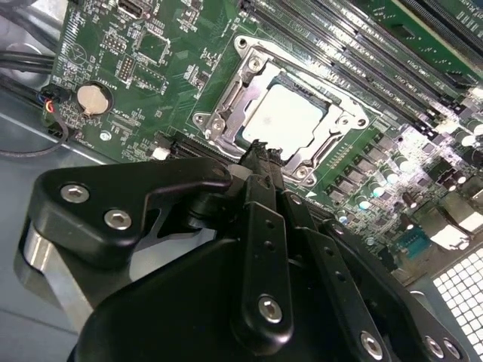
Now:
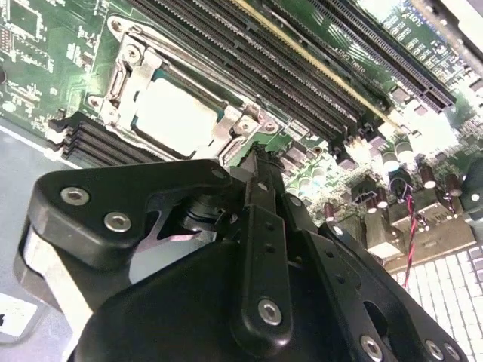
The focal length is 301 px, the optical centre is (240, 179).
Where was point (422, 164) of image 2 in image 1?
out of view
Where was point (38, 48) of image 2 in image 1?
[156, 73]
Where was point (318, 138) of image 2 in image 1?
[401, 127]
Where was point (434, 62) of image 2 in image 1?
out of view
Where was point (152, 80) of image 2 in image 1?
[268, 88]
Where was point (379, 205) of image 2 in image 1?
[459, 181]
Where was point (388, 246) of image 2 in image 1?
[477, 216]
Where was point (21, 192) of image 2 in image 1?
hidden
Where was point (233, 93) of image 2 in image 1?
[335, 93]
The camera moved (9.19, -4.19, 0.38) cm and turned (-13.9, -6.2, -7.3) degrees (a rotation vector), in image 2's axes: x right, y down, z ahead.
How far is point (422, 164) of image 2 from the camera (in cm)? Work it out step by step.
In image 1: out of view, so can't triangulate
Depth by eye ≈ 17.0 cm
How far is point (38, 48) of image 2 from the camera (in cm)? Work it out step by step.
In image 1: (156, 73)
Lens distortion: small
Corrected for the turn = (156, 73) rotated by (13.9, 6.2, 7.3) degrees = (202, -24)
Shift in x = 202 − 38 = 164 px
Pixels from centre = 202 − 240 = -38 px
Depth = (focal length × move right − pixels from centre × move ahead) / shift = (301 × 9.19 − (-38) × 0.38) / 164 = (2766.19 − (-14.44)) / 164 = 2780.63 / 164 = 17.0 cm
